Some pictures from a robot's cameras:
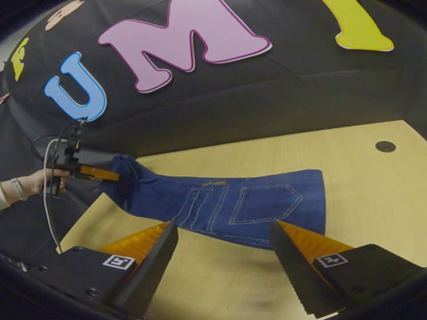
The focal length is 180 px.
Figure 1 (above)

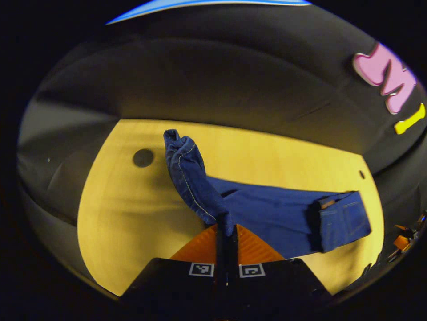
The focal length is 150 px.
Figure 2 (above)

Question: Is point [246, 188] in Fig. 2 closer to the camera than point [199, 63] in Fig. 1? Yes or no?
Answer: yes

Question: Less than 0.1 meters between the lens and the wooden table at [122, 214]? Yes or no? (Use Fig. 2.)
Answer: no

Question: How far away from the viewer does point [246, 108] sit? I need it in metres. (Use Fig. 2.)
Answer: 0.291 meters

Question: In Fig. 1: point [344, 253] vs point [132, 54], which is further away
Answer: point [132, 54]

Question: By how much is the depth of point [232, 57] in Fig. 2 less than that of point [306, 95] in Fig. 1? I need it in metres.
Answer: 0.204 meters

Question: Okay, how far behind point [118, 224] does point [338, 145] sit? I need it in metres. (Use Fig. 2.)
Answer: 0.201 meters

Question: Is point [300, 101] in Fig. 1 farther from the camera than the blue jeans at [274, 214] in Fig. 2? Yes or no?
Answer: yes

